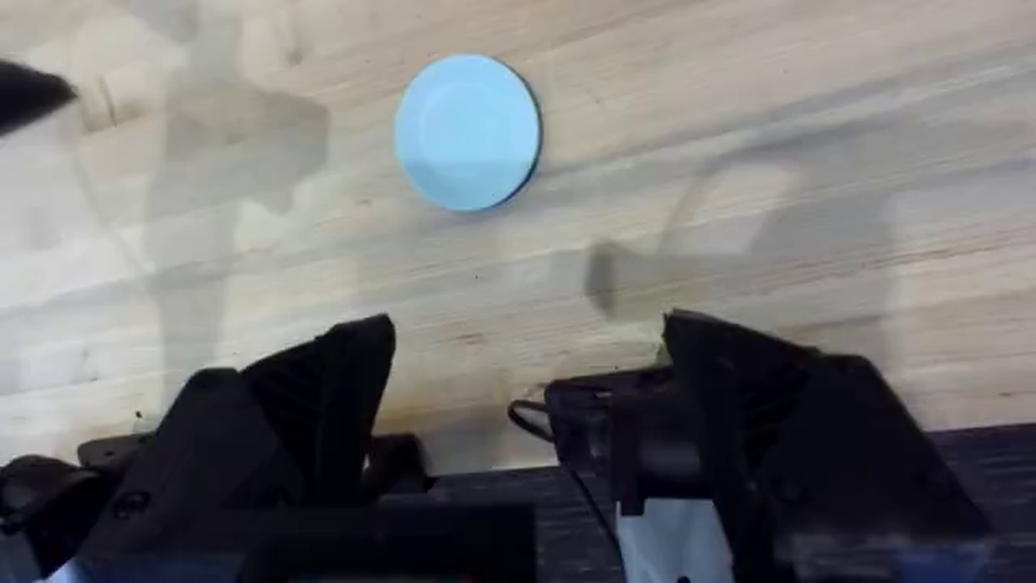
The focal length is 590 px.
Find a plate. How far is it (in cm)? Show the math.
Location: (467, 130)
Endpoints: (467, 54), (467, 211)
Span in pixels = 211 - 54 = 157 px
Actual span ≈ 11.5 cm
Depth = focal length * actual span / span in pixels = 590 * 11.5 / 157 = 43.2 cm
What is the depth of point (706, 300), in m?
0.420
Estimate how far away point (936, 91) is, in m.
0.366
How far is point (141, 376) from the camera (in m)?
0.572
